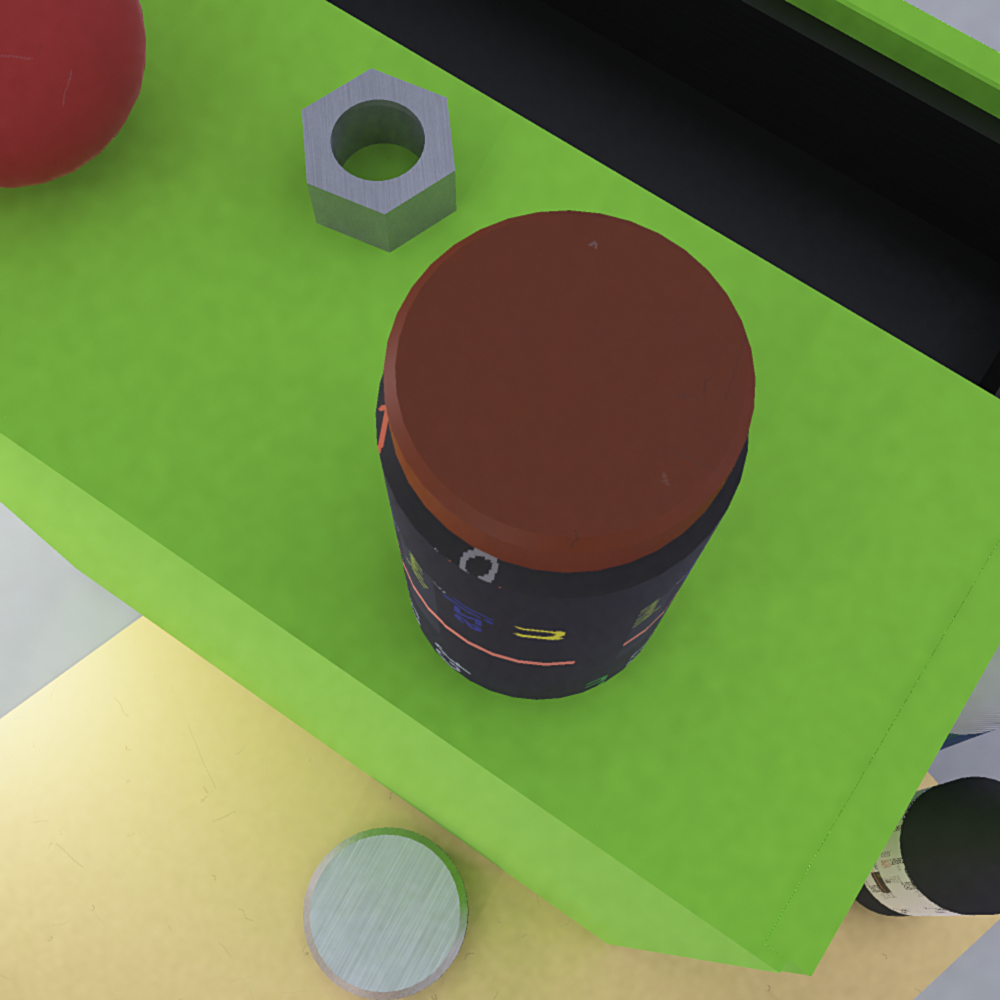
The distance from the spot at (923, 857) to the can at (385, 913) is 26.8 cm.
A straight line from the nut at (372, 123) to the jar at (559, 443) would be 18.5 cm long.
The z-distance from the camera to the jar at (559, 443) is 20.0 cm.
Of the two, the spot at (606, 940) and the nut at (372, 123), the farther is the spot at (606, 940).
